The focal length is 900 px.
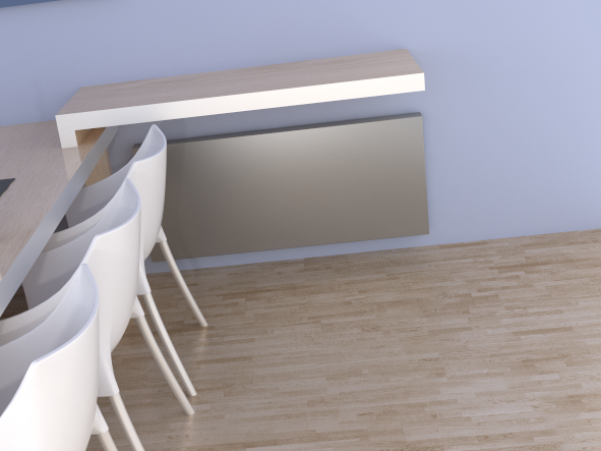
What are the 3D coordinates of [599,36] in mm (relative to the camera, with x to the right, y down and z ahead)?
(1148, -729, 3549)

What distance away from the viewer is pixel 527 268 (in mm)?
3553

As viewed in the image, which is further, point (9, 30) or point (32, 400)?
point (9, 30)

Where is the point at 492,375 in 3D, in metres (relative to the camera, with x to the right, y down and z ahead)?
(0.60, 0.47, 2.86)

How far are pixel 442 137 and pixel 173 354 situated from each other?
149 centimetres

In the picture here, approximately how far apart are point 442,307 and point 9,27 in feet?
6.50

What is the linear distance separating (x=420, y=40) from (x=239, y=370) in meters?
1.47

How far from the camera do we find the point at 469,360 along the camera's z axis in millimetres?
2954

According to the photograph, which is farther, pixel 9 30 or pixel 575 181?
pixel 575 181

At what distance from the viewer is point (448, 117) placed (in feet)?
12.0

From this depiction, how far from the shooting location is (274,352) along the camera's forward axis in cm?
312

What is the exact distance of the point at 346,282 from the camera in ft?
11.8

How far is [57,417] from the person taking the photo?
1652 millimetres

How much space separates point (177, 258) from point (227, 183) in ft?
1.29

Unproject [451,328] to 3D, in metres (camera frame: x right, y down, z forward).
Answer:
(0.52, 0.36, 3.17)

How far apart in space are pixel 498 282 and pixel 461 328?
384mm

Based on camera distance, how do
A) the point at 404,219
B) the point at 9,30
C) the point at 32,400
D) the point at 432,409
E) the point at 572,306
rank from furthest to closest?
1. the point at 404,219
2. the point at 9,30
3. the point at 572,306
4. the point at 432,409
5. the point at 32,400

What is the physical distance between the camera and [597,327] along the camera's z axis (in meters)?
3.08

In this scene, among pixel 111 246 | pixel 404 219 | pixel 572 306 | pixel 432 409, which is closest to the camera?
pixel 111 246

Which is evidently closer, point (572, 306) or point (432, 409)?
point (432, 409)

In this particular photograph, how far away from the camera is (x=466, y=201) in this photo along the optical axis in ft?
12.4

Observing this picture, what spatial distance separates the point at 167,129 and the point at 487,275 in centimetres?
139

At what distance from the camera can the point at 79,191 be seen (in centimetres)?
314
